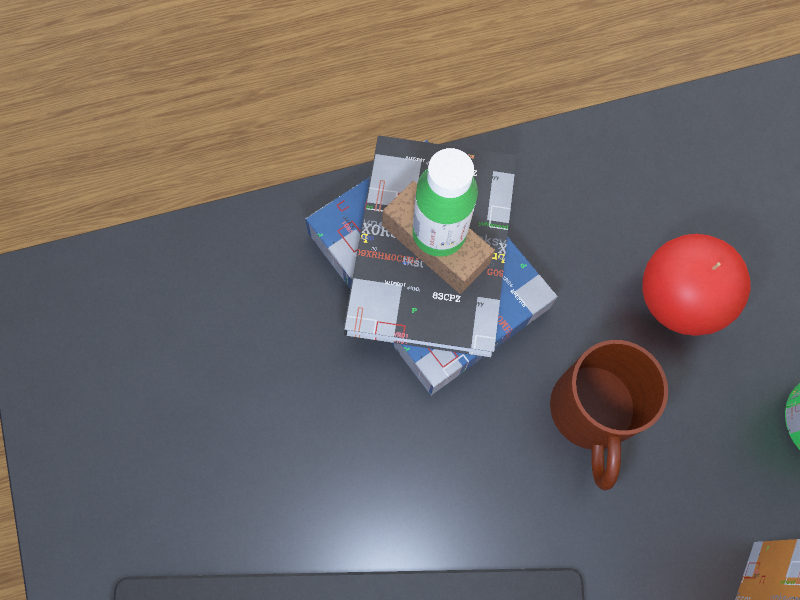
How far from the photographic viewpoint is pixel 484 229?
2.197 feet

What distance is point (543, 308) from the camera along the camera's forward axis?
2.221 feet

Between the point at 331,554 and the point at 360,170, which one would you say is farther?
the point at 360,170

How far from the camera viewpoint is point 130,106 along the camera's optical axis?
5.835 feet

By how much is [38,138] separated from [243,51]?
483 millimetres

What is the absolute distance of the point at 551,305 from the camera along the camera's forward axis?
0.694m

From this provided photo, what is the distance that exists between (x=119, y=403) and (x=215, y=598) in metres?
0.177

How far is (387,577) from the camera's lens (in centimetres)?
62.1

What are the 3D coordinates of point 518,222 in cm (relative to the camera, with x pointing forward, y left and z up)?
(73.0, -10.7, 7.0)

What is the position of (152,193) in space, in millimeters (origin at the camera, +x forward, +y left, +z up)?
(1715, 523, 225)

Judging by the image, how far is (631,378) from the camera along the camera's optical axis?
662 millimetres

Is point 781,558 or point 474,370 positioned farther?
point 474,370

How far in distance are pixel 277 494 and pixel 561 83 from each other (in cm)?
141.8

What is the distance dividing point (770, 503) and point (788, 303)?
0.176 metres

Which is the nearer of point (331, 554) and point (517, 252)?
point (331, 554)

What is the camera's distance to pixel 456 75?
182.6cm

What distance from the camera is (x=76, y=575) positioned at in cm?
62.7
